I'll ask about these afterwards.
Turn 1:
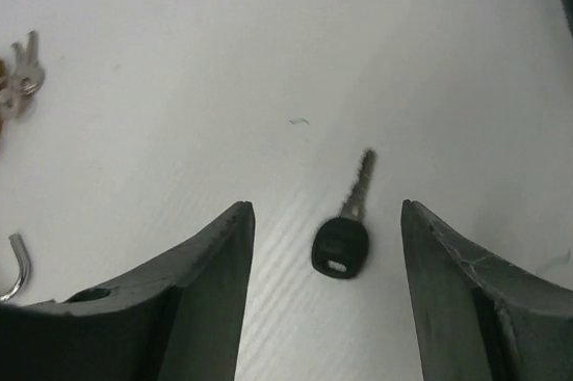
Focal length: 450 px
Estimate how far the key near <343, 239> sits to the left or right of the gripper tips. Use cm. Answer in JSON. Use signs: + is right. {"right_cm": 0.7}
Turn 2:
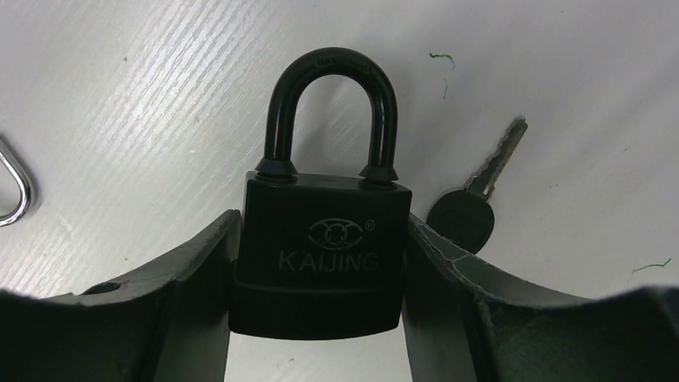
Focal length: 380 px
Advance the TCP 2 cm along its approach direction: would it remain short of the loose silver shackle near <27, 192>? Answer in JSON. {"value": false}
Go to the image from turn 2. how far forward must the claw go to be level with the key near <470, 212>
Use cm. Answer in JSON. {"value_cm": 0.6}
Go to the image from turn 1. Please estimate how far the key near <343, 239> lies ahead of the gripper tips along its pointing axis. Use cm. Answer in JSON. {"value_cm": 2.3}
